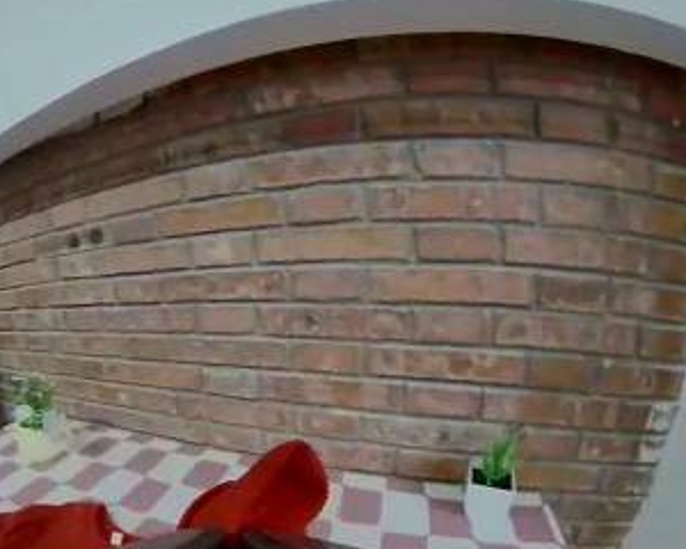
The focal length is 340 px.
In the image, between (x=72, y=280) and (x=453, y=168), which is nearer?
(x=453, y=168)

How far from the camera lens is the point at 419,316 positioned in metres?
0.53

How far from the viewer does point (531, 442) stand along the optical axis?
51.6cm

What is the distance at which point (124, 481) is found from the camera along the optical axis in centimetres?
44.5

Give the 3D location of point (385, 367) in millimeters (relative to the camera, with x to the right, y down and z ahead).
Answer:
(70, 142, 541)

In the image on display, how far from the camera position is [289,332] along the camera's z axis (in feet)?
1.83

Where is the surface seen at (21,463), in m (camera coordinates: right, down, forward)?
(-0.639, 0.359, 0.426)

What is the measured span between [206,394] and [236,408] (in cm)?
6.6

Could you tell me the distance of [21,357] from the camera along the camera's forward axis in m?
0.65

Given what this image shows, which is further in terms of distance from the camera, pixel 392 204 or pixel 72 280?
pixel 72 280

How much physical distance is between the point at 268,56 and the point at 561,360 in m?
0.64

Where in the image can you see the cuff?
(264,488)

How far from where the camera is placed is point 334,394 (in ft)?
1.82

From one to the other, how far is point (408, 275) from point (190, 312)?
375 millimetres

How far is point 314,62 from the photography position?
20.61 inches

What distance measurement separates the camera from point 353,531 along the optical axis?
1.335 ft

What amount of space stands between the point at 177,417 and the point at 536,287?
26.62 inches

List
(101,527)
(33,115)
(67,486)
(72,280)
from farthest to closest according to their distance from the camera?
(72,280)
(33,115)
(67,486)
(101,527)
